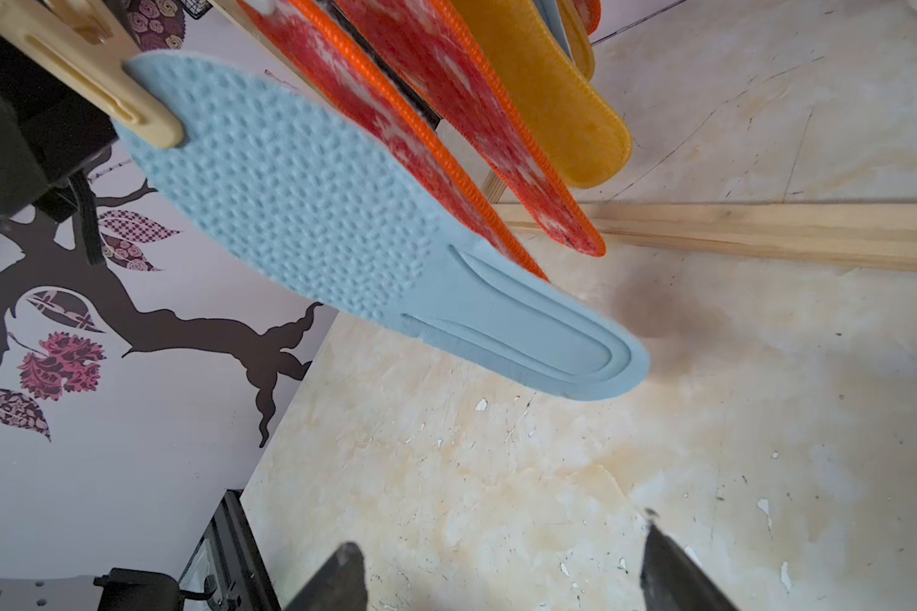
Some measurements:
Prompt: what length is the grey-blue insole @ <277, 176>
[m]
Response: 0.181m

